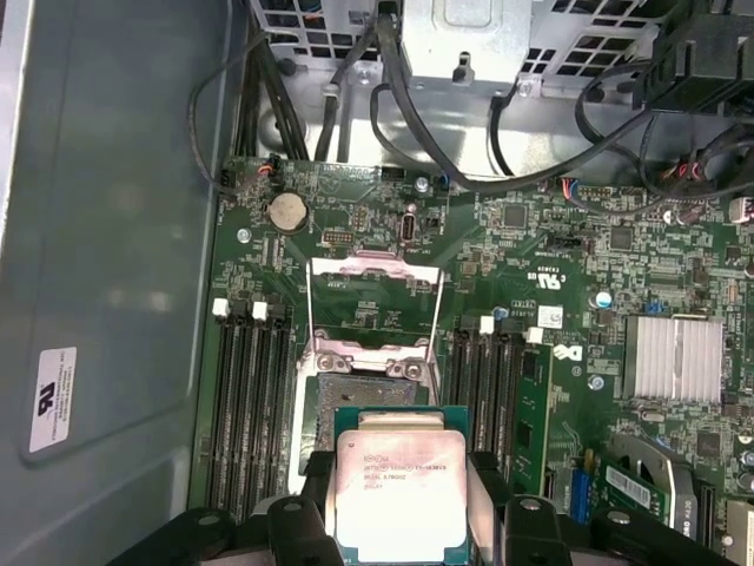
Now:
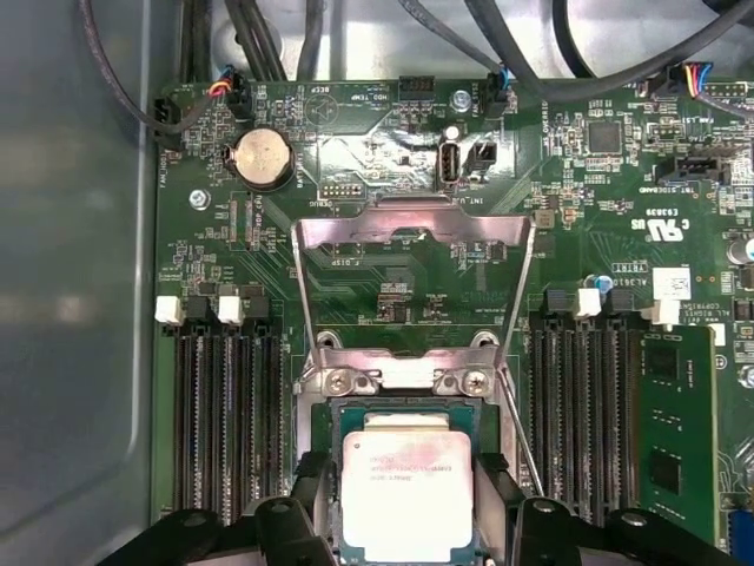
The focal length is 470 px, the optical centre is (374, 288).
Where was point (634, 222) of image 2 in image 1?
[529, 274]
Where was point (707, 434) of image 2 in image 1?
[544, 411]
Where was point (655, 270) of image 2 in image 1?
[540, 307]
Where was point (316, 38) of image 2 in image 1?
[330, 128]
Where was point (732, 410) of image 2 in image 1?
[581, 403]
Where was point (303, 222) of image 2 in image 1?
[312, 259]
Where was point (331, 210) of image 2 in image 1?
[330, 250]
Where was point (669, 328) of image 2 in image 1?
[534, 345]
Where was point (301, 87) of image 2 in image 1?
[317, 166]
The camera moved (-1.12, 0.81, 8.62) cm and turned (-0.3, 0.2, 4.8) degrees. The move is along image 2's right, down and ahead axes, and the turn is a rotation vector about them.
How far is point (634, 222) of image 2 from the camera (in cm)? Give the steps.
Same point in image 1: (529, 274)
Lens distortion: small
With the camera's turn undone = (529, 274) rotated by (0.3, -0.2, -4.8) degrees = (525, 259)
Parallax in x = 525 - 634 = -109 px
Pixels from centre = 525 - 374 = 151 px
Depth = (focal length * move right - pixels from centre * move ahead) / parallax = (470 * (-1.12) - 151 * 8.62) / (-109) = (-526.4 - 1301.62) / (-109) = -1828.02 / (-109) = 16.8 cm
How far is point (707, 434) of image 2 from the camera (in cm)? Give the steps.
Same point in image 1: (544, 411)
Lens distortion: small
With the camera's turn undone = (544, 411) rotated by (0.3, -0.2, -4.8) degrees = (551, 394)
Parallax in x = 551 - 707 = -156 px
Pixels from centre = 551 - 374 = 177 px
Depth = (focal length * move right - pixels from centre * move ahead) / parallax = (470 * (-1.12) - 177 * 8.62) / (-156) = (-526.4 - 1525.74) / (-156) = -2052.14 / (-156) = 13.2 cm
